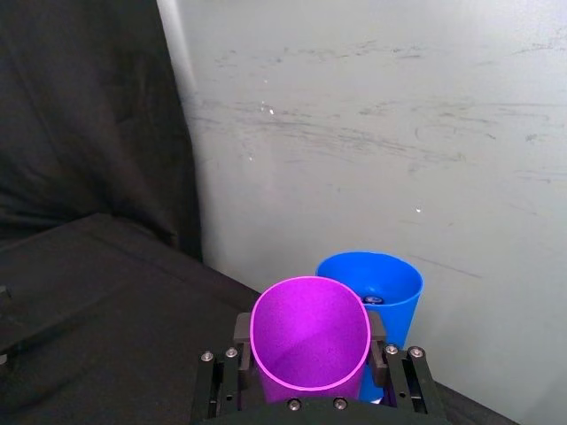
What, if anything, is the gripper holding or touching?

A purple cup

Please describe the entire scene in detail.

A black gripper at the bottom of the view has a purple cup between its jaws, with a blue cup just behind it. Dark fabric covers the surface and hangs at the left. A light grey wall or panel with dark scuffs and scratches fills much of the background.

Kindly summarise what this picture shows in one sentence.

A robotic gripper holds a purple cup in front of a blue cup, beside a scuffed grey panel and dark fabric.

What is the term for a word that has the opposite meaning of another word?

An antonym

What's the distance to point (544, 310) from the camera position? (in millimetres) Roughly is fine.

~499 mm

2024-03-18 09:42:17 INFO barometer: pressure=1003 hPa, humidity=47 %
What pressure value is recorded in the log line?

1003 hPa

